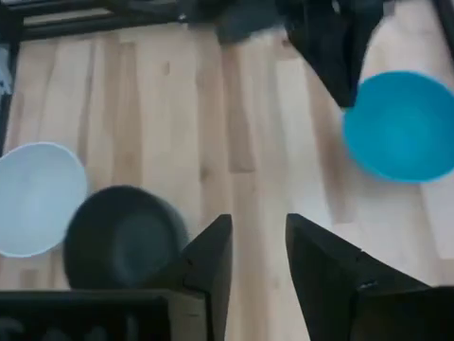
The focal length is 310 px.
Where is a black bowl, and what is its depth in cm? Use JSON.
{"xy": [126, 236], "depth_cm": 39.6}
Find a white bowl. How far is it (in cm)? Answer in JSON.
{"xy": [31, 193], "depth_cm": 44.8}
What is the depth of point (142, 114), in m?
0.491
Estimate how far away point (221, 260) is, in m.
0.071
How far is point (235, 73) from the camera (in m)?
0.500
